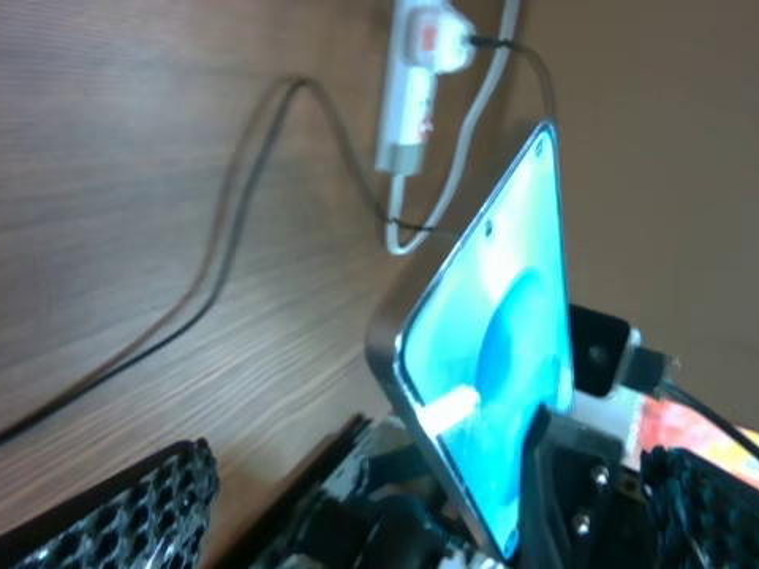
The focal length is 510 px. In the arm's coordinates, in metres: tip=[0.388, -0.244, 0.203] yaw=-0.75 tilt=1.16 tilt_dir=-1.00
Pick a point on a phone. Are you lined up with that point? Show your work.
Phone: pixel (467, 331)
Where the gripper would land if lowered vertically: left of the picture
Gap right in the picture ~ 0.024 m
Gap up in the picture ~ 0.013 m
Picture right, in the arm's axes = (cos(yaw), sin(yaw)) = (cos(-0.75), sin(-0.75)) = (0.732, -0.682)
Picture up, in the arm's axes = (-sin(yaw), cos(yaw)) = (0.682, 0.732)
Move = gap right * picture right + gap up * picture up = 0.024 * (0.732, -0.682) + 0.013 * (0.682, 0.732) = (0.026, -0.007) m
Target = tip + move = (0.388, -0.244) + (0.026, -0.007) = (0.414, -0.251) m
Length of the move = sqrt(0.026**2 + (-0.007)**2) = 0.027 m
Lined up (within 0.02 m)? 0.027 >= 0.02, so no
